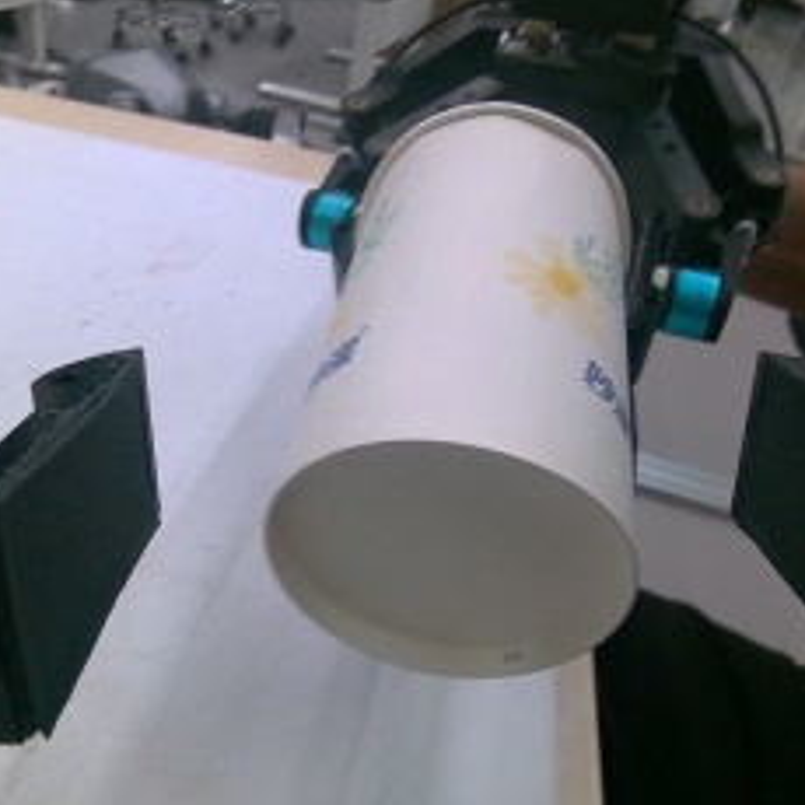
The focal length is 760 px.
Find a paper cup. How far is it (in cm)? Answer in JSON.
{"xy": [446, 526], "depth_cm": 8.9}
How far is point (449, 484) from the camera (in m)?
0.091
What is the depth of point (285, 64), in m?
3.170
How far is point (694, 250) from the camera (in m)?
0.180
